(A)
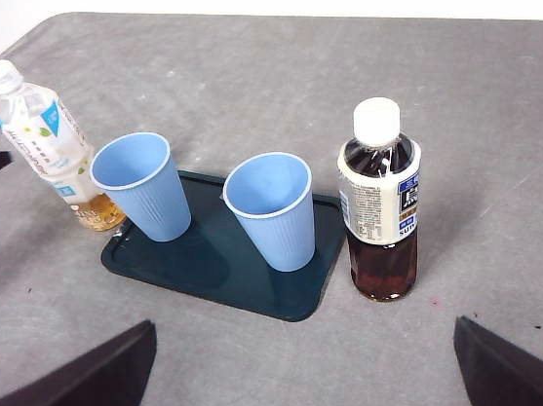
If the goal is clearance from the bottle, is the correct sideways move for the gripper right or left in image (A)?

left

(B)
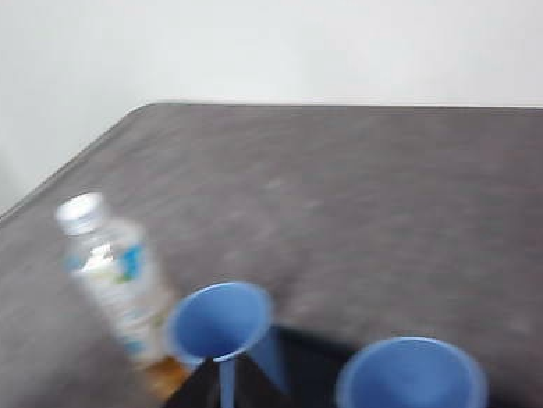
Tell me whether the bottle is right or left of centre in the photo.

left

